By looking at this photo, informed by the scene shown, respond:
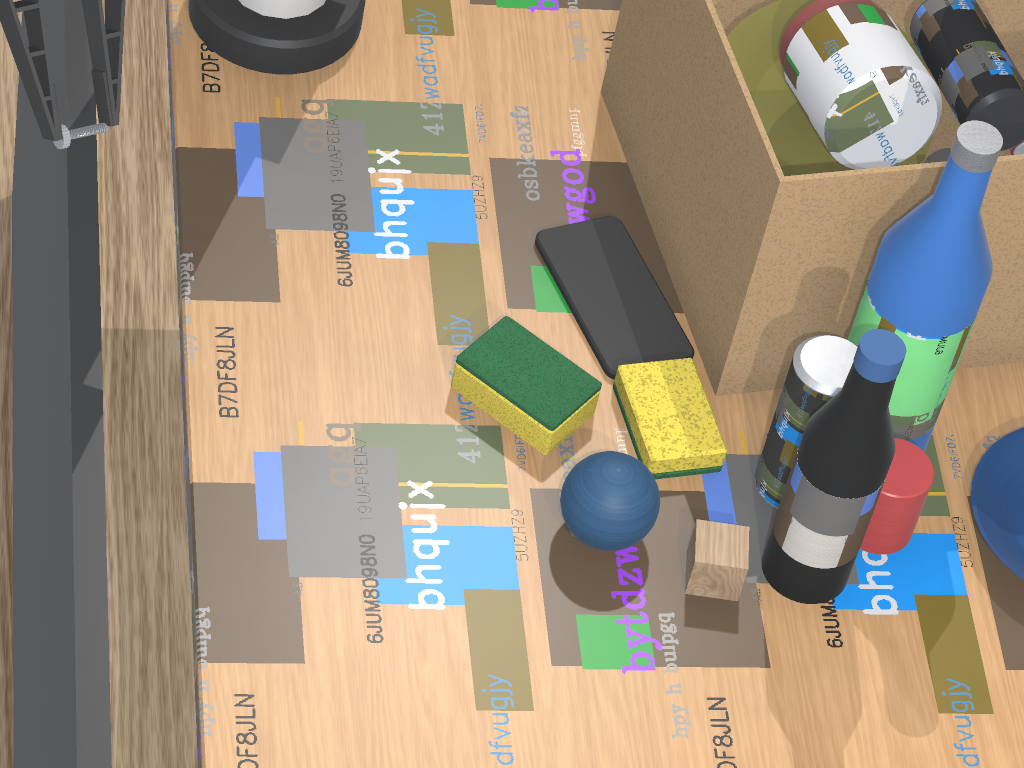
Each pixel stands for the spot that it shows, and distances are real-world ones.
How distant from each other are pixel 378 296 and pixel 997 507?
0.457 meters

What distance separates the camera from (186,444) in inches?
92.14

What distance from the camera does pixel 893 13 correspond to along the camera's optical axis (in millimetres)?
2610

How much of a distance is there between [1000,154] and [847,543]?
47.0 centimetres

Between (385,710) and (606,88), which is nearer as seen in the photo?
(385,710)

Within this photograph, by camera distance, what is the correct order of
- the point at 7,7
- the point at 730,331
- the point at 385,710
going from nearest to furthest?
the point at 7,7, the point at 385,710, the point at 730,331

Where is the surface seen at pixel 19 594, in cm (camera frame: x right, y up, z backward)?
(-43.2, -18.5, -303.0)

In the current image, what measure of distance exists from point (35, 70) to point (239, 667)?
418mm

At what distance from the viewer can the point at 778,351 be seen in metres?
2.400

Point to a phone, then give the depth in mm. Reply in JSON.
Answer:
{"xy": [612, 294], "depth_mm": 2458}

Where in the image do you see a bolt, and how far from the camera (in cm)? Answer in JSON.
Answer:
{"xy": [78, 133], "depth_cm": 207.9}

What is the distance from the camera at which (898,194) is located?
229.8 cm

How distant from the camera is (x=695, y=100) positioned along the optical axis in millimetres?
2397

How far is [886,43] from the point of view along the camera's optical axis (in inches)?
93.96

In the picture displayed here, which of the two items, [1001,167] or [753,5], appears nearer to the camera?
[1001,167]

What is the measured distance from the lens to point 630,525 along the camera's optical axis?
227.6 centimetres

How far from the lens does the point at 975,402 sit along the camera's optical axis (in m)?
2.454

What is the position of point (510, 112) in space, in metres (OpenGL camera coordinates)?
(-0.001, 0.202, -2.572)

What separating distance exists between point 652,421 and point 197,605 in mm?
346
